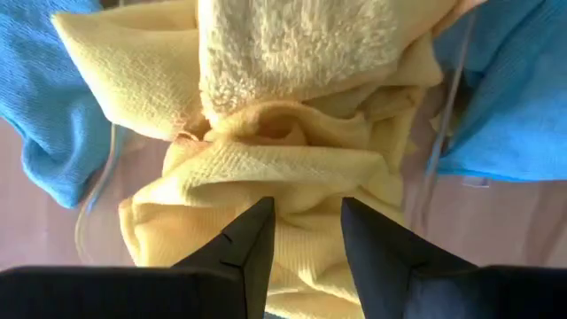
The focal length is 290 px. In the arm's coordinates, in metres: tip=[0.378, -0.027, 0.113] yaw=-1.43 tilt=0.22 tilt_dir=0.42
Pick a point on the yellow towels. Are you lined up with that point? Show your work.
Yellow towels: at (292, 168)
Where the gripper would land: (311, 198)
Error right in the image ≈ -0.008 m
Error up in the image ≈ 0.016 m
Image right, in the arm's axes = (cos(yaw), sin(yaw)) = (cos(-1.43), sin(-1.43)) = (0.140, -0.990)
Image up, in the arm's axes = (-sin(yaw), cos(yaw)) = (0.990, 0.140)
Move = error right · image right + error up · image up = -0.008 · (0.140, -0.990) + 0.016 · (0.990, 0.140) = (0.015, 0.010) m
New position = tip + move = (0.378, -0.027) + (0.015, 0.010) = (0.393, -0.017) m
Length of the move = √(0.015² + 0.010²) = 0.018 m
Lined up (within 0.02 m)? 0.018 < 0.02, so yes
